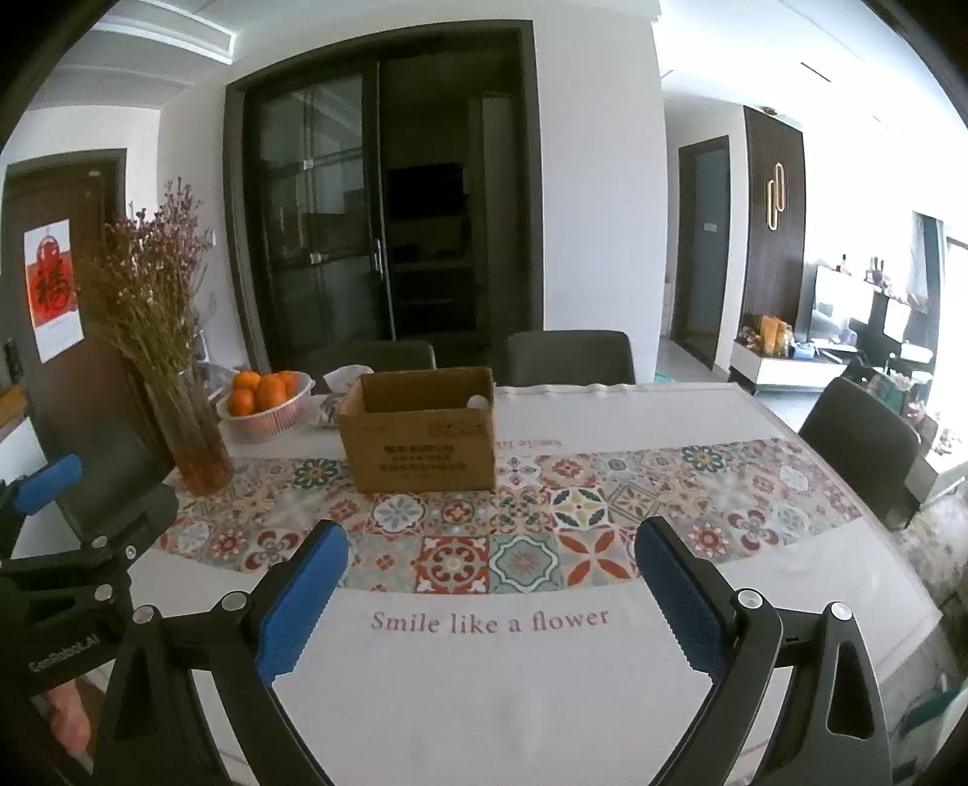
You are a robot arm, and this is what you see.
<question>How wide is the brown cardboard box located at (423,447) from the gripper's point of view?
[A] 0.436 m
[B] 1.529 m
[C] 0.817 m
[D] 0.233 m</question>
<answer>[D]</answer>
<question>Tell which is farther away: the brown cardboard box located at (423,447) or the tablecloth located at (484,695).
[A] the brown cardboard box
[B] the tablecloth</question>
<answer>[A]</answer>
